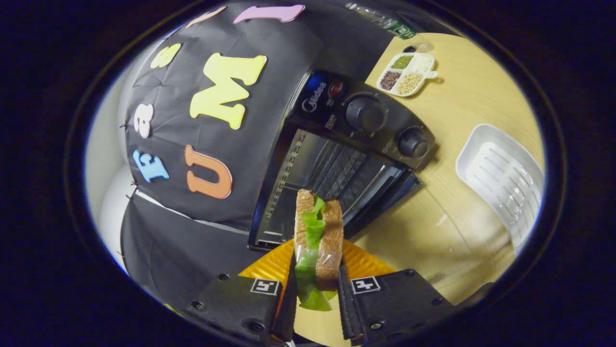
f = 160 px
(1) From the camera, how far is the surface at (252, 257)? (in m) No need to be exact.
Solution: 0.64 m.
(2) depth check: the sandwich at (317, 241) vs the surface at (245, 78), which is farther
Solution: The more distant is the surface at (245, 78).
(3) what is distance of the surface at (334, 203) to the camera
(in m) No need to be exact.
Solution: I'd estimate 0.13 m.
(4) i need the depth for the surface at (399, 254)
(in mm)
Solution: The depth is 181 mm.
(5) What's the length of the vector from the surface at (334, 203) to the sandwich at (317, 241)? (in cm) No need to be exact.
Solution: About 4 cm, straight-line.
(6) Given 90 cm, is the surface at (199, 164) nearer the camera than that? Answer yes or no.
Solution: Yes.
